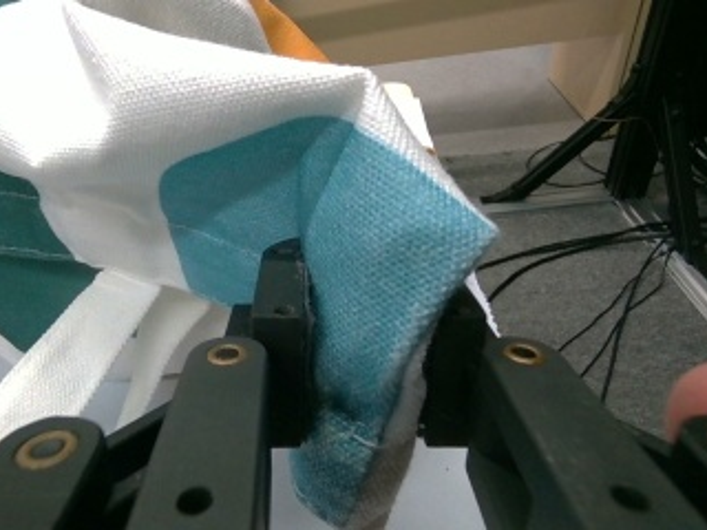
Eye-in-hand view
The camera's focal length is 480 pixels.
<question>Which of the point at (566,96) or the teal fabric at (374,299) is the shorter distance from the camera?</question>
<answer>It looks like the teal fabric at (374,299) is nearer.</answer>
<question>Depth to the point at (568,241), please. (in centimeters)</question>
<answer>About 131 centimeters.</answer>
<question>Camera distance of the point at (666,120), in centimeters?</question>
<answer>The point at (666,120) sits about 120 centimeters away.</answer>
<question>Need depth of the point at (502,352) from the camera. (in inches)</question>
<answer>That's 3 inches.</answer>
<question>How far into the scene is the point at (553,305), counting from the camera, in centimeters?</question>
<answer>About 116 centimeters.</answer>
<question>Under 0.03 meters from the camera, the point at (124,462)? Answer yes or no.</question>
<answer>no</answer>
